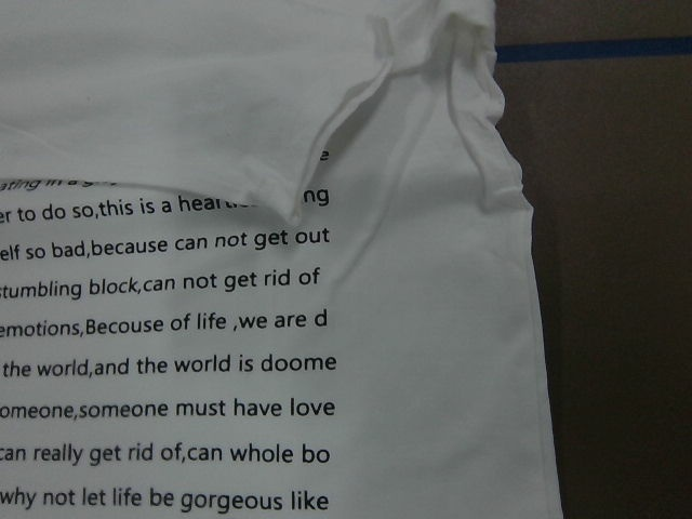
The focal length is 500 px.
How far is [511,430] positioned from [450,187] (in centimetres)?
12.3

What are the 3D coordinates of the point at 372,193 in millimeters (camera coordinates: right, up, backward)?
(13, 34, -265)

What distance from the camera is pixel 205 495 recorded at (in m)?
0.253

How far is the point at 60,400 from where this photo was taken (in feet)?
0.882

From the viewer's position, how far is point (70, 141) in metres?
0.292

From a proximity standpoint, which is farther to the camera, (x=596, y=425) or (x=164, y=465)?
(x=164, y=465)

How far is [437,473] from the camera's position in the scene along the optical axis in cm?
24.0

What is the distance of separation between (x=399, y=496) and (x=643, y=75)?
0.247 meters

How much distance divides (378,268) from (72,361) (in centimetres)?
17.3

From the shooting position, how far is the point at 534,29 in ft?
0.886

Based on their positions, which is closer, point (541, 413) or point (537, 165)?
point (541, 413)

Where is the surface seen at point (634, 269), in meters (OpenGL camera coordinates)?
(0.140, -0.006, -0.244)

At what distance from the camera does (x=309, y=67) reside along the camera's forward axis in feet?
0.921

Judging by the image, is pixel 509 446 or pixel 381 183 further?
pixel 381 183

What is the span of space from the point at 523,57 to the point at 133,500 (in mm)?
309

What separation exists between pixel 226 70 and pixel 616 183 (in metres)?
0.220

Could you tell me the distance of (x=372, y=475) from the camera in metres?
0.244

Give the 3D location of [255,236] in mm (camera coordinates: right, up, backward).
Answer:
(-50, 12, -271)

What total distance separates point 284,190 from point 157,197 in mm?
72

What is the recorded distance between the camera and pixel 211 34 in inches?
11.59

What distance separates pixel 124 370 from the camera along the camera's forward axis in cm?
26.7
